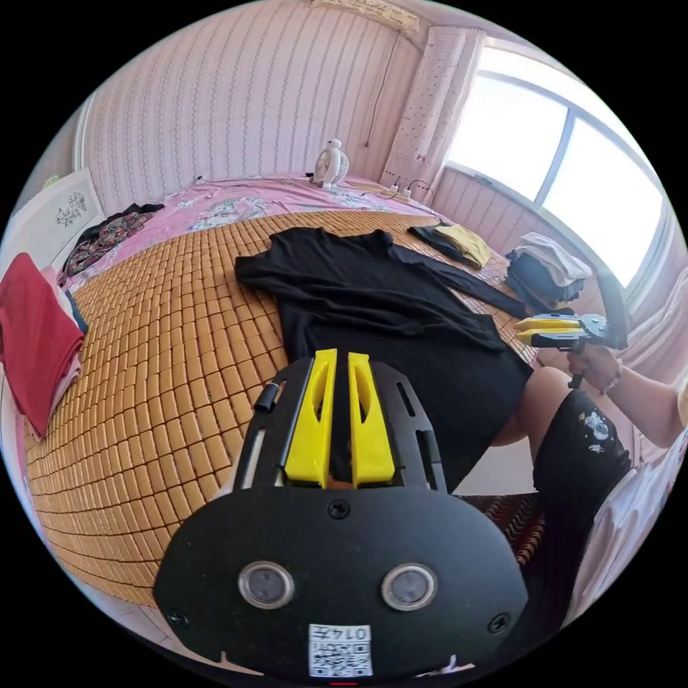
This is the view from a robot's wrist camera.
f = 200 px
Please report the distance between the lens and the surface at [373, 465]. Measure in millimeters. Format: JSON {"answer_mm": 63}
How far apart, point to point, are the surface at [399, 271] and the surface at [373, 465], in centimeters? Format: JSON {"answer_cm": 56.2}
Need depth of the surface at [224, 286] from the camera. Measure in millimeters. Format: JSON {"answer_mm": 394}
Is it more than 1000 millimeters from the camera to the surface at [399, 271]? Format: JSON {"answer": false}
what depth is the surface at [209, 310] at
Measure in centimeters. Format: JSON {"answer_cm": 34.4}
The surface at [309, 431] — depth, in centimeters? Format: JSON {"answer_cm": 7.3}
